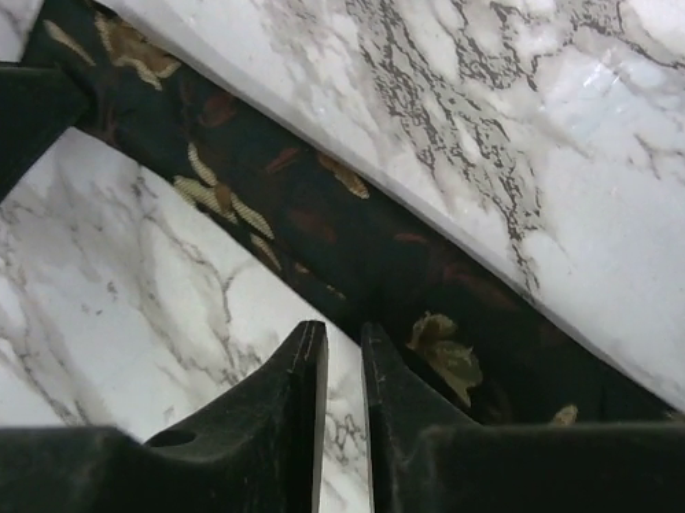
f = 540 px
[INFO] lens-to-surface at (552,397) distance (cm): 13.4
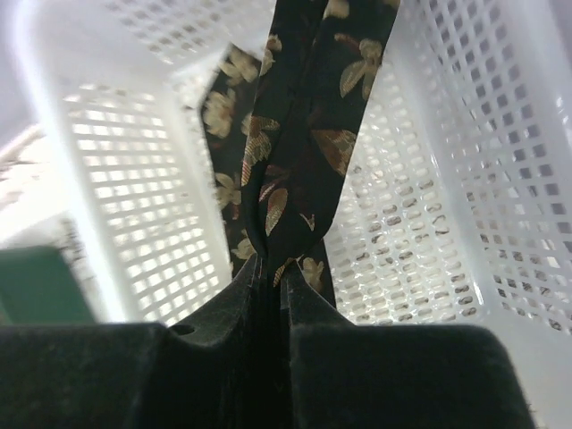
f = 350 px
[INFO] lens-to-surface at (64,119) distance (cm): 20.5
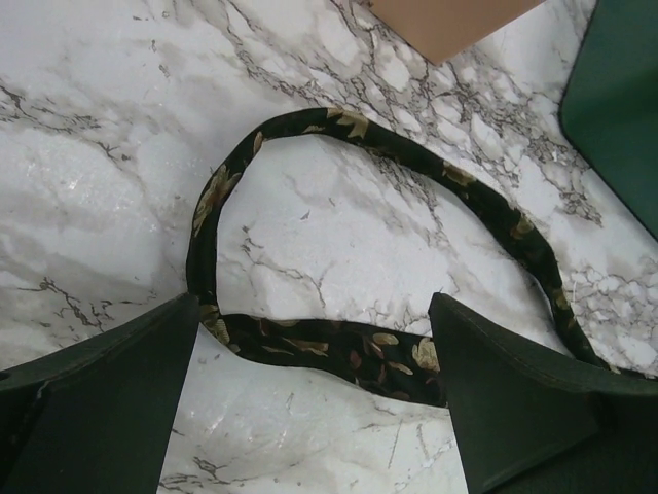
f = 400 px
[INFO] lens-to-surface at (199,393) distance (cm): 20.3
